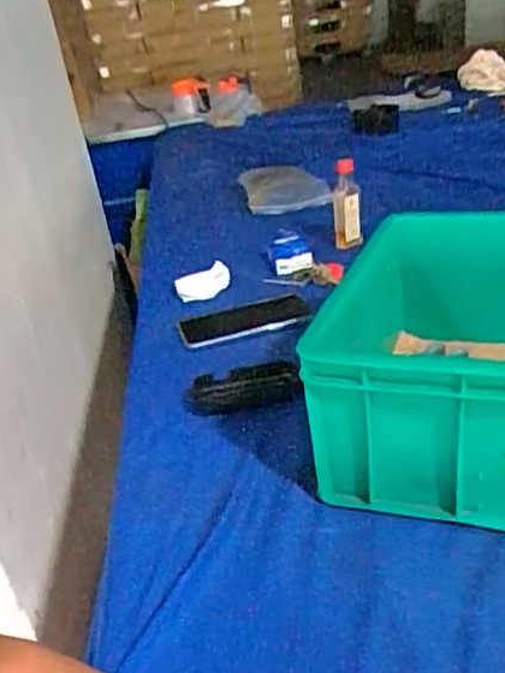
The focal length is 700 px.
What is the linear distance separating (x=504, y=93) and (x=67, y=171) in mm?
1026

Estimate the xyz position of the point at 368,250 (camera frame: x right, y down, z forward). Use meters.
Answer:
(0.111, -0.078, 0.688)

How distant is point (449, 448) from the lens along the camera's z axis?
1.652ft

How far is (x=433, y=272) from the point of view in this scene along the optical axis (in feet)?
2.33

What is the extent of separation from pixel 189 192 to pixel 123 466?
1.09m

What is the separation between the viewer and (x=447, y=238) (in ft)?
2.26

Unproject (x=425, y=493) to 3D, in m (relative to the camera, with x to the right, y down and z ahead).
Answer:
(0.134, 0.122, 0.529)

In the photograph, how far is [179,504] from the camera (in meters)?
0.59

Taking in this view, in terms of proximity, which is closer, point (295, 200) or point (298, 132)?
point (295, 200)

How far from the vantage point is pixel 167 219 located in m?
1.59

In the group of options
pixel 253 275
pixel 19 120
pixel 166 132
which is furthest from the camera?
pixel 166 132

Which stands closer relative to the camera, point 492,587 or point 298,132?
point 492,587

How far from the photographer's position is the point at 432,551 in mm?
499

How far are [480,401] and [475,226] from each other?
0.26 metres

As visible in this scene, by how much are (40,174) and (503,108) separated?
40.89 inches

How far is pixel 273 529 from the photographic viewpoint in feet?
1.79

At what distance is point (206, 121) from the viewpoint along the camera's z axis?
1829mm

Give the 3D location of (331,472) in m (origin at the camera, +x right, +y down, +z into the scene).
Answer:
(0.064, 0.112, 0.562)

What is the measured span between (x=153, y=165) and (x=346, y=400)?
1.47m

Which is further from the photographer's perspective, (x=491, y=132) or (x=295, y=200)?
(x=491, y=132)

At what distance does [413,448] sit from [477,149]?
1.24m

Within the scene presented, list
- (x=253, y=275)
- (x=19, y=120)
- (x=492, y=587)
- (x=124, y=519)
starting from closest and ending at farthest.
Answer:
(x=492, y=587) → (x=124, y=519) → (x=253, y=275) → (x=19, y=120)

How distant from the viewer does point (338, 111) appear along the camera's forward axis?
1647 mm
